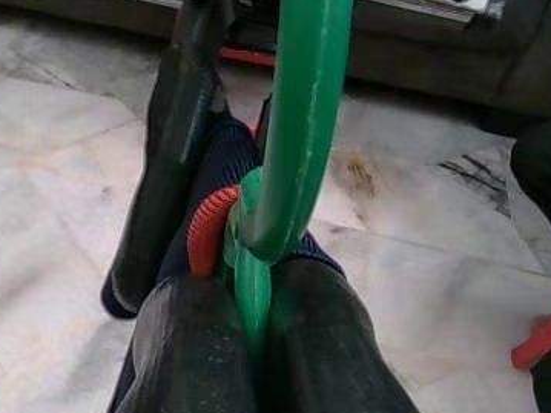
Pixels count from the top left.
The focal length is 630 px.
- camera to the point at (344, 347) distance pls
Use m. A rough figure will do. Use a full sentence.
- Looking through the camera, the point at (344, 347) is about 0.07 meters away.
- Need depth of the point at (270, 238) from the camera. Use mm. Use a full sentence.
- The distance between the lens and the point at (270, 238) is 69 millimeters.
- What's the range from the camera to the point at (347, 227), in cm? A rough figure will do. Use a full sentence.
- The estimated depth of the point at (347, 227) from the camera is 137 centimeters.
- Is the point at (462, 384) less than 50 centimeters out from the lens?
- no
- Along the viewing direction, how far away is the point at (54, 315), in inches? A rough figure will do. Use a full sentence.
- Relative to the camera, the point at (54, 315) sits at a depth of 40 inches.
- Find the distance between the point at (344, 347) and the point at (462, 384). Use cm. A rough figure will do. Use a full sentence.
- The point at (344, 347) and the point at (462, 384) are 116 centimeters apart.
